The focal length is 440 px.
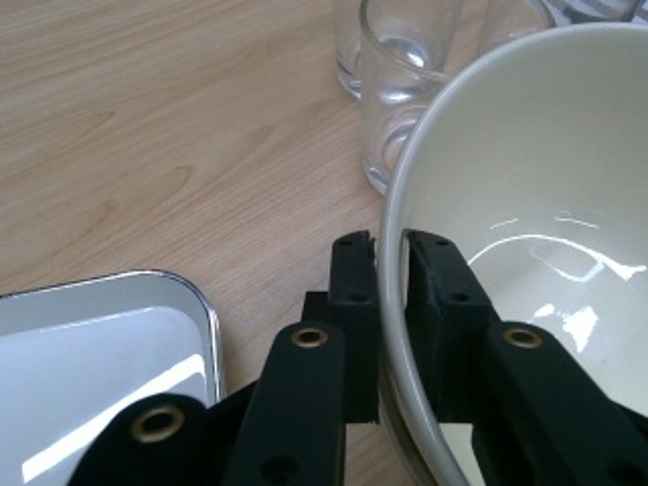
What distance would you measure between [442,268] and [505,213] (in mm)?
102

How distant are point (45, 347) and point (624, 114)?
0.24 metres

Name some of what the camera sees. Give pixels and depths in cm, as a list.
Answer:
- metal tray (57,373): 17.8 cm

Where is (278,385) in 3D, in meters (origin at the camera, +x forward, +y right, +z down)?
(0.061, -0.006, 0.020)

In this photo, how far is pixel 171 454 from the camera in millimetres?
55

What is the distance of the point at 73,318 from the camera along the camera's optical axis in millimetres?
186

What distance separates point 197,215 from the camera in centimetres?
22.1

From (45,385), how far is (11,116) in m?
0.17

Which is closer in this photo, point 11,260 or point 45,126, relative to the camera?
point 11,260

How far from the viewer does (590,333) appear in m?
0.17

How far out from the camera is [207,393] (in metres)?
0.17

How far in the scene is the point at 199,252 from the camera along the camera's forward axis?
21.0 centimetres

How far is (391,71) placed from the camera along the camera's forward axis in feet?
0.52

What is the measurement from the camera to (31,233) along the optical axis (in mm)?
218

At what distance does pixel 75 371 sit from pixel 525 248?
18.8cm

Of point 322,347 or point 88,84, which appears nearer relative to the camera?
point 322,347

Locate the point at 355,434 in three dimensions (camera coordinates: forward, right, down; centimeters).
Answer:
(16.9, 1.2, 7.4)

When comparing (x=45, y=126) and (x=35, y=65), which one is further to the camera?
(x=35, y=65)
